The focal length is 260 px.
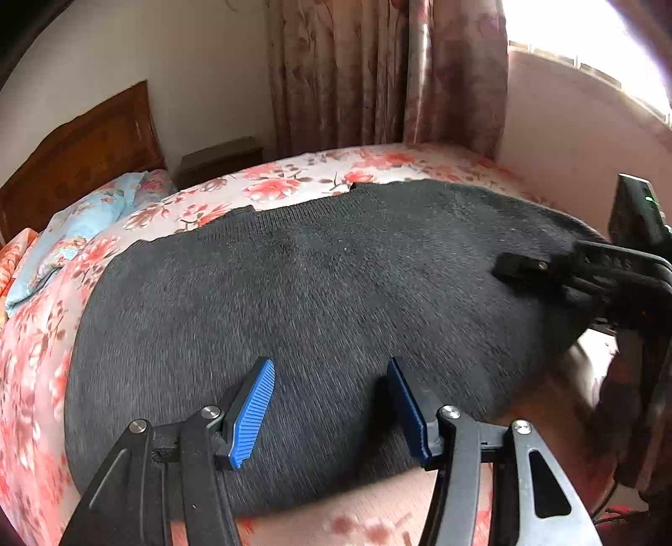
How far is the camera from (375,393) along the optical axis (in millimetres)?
113

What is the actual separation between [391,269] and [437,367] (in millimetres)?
73

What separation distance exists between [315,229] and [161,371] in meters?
0.153

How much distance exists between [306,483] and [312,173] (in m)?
0.375

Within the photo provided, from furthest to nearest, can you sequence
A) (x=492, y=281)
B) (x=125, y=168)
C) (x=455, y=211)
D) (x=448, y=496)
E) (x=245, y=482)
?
1. (x=125, y=168)
2. (x=455, y=211)
3. (x=492, y=281)
4. (x=245, y=482)
5. (x=448, y=496)

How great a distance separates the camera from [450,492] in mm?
41

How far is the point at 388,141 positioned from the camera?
55.7 cm

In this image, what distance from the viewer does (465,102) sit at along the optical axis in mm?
421

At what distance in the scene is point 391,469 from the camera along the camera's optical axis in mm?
92

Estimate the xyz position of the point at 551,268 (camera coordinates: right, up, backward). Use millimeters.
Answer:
(159, 18, -136)

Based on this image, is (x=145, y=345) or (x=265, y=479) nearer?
(x=265, y=479)

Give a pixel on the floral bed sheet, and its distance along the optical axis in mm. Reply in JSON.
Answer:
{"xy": [293, 177], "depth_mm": 353}

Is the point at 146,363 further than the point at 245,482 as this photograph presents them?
Yes

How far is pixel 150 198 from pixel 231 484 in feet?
4.014

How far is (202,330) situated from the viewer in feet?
0.455

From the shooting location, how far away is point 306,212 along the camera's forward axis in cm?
22.5

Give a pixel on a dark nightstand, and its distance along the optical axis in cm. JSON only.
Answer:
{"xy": [219, 159], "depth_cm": 118.1}

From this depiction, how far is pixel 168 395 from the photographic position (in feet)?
0.368

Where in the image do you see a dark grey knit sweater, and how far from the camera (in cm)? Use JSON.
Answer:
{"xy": [318, 276], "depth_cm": 16.4}

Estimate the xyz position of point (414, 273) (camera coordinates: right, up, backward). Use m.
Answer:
(0.055, 0.013, -0.166)

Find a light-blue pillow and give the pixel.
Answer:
[84, 227]
